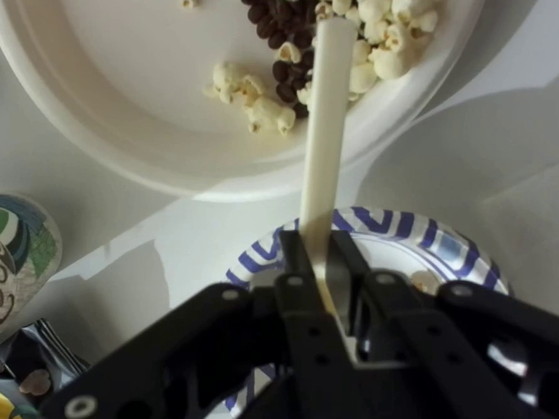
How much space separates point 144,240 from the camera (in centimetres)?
26.2

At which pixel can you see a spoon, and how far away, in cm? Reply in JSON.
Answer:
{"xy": [328, 117], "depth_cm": 15.2}

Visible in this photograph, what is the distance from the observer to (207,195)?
229mm

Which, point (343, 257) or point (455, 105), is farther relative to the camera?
point (455, 105)

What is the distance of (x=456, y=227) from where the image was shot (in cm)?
24.0

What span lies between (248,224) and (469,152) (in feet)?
0.379

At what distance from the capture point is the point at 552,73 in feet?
0.712

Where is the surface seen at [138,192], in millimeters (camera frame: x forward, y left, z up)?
(255, 80, 10)

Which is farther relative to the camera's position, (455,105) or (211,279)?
(211,279)

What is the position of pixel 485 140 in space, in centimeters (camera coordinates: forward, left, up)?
(22.7, -9.6, 3.3)

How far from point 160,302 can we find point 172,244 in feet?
0.130

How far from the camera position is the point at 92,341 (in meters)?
0.285

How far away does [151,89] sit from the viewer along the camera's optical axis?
0.768ft

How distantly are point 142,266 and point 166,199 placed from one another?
45 millimetres

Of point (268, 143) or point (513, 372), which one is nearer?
point (513, 372)

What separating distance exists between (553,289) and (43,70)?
279 millimetres

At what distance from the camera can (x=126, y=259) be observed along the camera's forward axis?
0.875 feet

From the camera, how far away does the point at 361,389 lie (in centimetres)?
8.2
